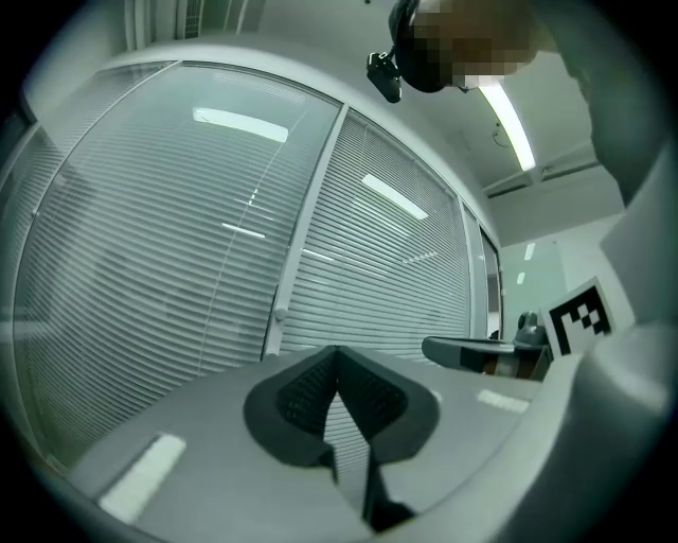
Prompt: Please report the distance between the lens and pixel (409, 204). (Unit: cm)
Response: approximately 76.7 centimeters

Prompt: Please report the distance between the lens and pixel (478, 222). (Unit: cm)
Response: approximately 142.0 centimeters

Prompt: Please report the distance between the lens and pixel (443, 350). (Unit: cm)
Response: approximately 13.6 centimeters

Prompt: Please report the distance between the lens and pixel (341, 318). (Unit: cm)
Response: approximately 47.9 centimeters

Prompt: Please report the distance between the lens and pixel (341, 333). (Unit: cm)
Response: approximately 47.0 centimeters

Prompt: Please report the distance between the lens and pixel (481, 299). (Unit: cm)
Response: approximately 107.3 centimeters

